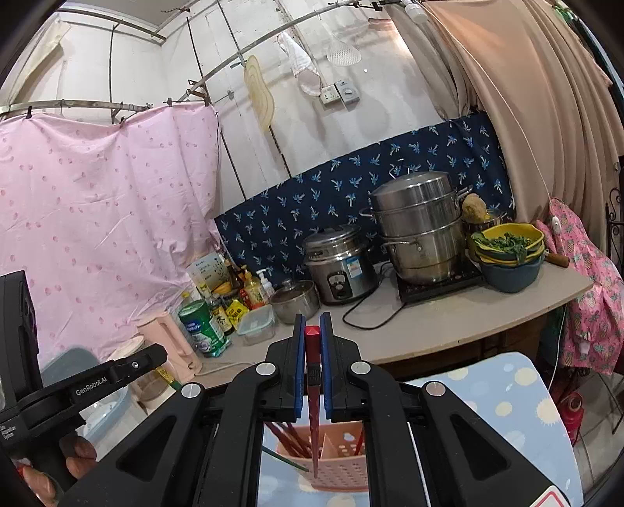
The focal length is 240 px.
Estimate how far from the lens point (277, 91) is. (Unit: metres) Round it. 1.02 metres
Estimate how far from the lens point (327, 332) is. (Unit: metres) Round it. 0.10 metres
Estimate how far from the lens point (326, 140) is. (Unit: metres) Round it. 1.07 metres
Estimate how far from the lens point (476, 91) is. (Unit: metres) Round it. 0.63 metres
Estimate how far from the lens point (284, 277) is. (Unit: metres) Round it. 1.31 metres
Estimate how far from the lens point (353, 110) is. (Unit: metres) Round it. 0.99 metres
